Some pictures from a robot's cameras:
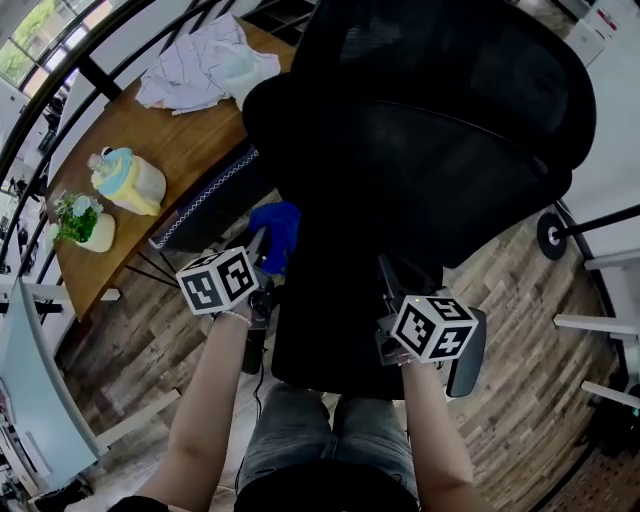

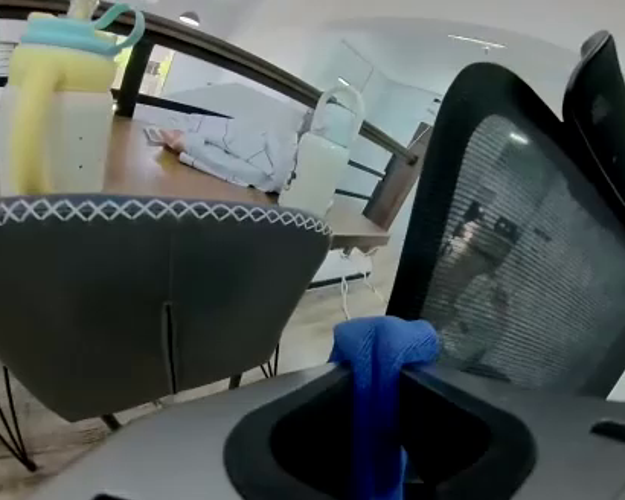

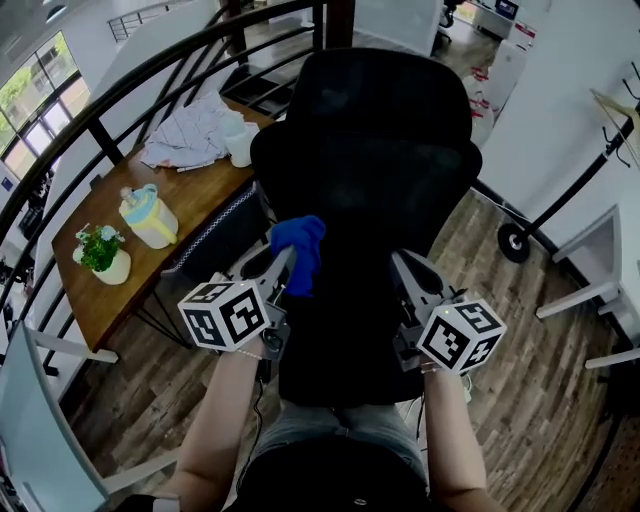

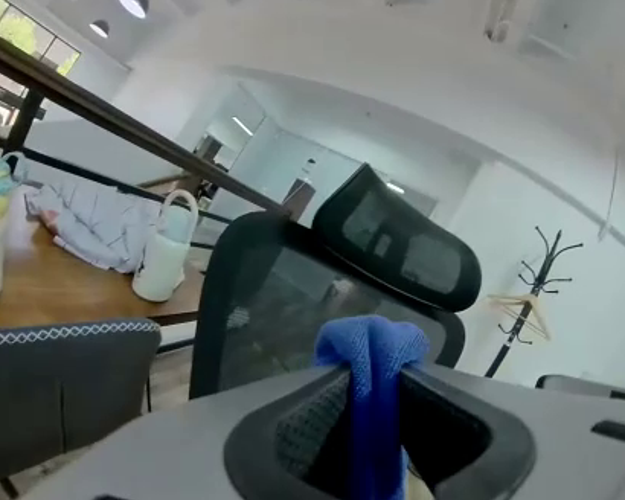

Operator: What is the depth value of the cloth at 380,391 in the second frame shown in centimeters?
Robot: approx. 9 cm
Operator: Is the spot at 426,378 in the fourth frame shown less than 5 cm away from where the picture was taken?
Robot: nope
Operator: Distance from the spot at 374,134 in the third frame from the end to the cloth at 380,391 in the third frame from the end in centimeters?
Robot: approx. 130 cm
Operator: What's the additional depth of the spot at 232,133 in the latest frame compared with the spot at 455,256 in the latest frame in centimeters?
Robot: approx. 341 cm
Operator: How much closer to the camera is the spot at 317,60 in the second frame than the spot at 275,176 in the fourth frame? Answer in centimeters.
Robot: 135 cm
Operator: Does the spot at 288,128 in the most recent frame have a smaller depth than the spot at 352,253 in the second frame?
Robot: nope
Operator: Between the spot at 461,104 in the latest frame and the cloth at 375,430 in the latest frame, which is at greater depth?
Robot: the spot at 461,104 in the latest frame
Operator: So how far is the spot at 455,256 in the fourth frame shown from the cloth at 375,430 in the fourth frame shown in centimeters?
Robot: approx. 41 cm
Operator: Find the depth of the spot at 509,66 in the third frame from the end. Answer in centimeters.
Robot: approx. 183 cm
